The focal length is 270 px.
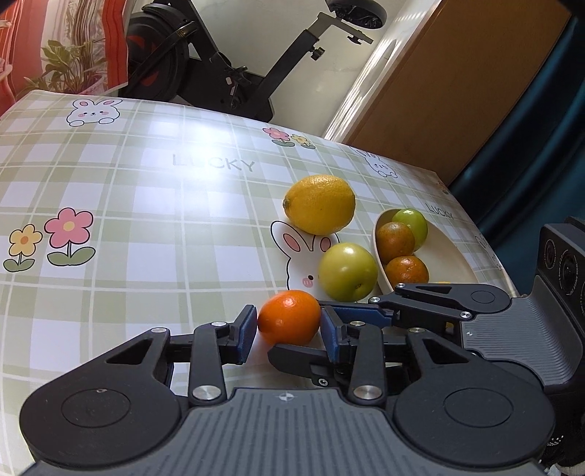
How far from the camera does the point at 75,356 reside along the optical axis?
109 mm

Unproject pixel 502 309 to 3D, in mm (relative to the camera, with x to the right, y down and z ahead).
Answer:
(131, 38, 126)

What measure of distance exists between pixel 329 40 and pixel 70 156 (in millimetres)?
1109

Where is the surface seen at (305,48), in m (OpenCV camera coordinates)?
(0.058, -0.646, 0.721)

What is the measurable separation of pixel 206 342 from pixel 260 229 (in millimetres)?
148

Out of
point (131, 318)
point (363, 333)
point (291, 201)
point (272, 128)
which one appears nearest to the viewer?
point (363, 333)

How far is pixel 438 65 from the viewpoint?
0.447m

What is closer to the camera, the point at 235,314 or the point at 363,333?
the point at 363,333

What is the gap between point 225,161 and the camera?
27.1 centimetres

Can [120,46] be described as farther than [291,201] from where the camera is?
Yes

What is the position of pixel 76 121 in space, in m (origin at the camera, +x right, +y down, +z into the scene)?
(-0.237, -0.143, 0.215)

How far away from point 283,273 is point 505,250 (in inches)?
23.97

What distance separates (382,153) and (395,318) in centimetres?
58.5

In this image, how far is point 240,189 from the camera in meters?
0.253

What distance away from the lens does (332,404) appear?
52 millimetres

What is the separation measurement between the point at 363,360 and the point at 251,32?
1.289 metres

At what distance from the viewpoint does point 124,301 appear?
0.471 feet

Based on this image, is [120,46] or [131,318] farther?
[120,46]

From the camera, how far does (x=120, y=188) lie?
7.55 inches

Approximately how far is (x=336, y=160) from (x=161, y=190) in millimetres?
263

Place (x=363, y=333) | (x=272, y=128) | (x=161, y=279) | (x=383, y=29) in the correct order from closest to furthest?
(x=363, y=333) → (x=161, y=279) → (x=272, y=128) → (x=383, y=29)

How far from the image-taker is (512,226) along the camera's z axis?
0.511m

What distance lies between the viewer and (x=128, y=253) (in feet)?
0.536
